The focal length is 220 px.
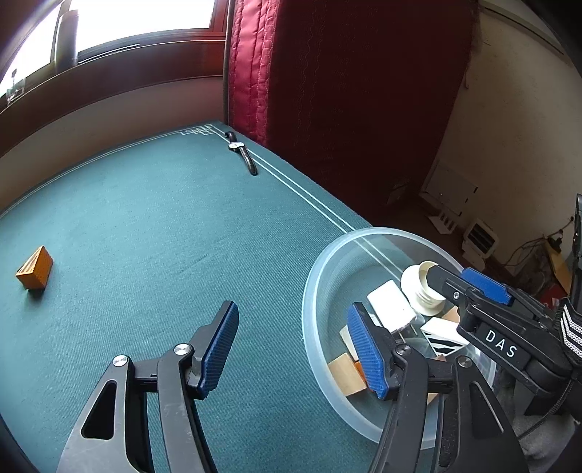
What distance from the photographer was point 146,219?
229 millimetres

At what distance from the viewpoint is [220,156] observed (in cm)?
35.7

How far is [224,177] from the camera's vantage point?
0.311 meters

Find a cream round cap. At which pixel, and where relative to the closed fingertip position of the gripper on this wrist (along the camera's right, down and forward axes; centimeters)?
[424, 291], offset (13.5, 1.1, 6.5)

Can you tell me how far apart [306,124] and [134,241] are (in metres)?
0.390

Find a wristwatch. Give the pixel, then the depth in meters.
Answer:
[244, 152], 0.342 meters

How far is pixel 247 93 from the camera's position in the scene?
381 millimetres

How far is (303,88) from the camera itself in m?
0.360

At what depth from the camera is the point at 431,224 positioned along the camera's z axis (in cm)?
157.7

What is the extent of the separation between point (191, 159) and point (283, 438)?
397mm

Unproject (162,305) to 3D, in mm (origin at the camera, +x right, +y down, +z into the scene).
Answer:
(-112, 51, 167)

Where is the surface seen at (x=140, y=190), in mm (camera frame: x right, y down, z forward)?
(-218, -81, 264)

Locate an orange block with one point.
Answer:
(35, 268)

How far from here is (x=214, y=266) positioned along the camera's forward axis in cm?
20.5

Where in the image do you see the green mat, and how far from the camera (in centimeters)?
(164, 237), 21.8 centimeters

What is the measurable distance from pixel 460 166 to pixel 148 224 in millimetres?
2003

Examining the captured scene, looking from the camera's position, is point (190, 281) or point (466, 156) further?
point (466, 156)

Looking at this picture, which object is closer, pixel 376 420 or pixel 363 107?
pixel 376 420

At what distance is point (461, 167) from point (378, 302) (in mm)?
1877

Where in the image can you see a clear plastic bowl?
(317, 291)

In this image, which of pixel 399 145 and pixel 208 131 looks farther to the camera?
pixel 399 145

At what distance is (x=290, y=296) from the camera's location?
19.8 centimetres

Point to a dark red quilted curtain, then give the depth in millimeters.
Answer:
(346, 91), 420 millimeters
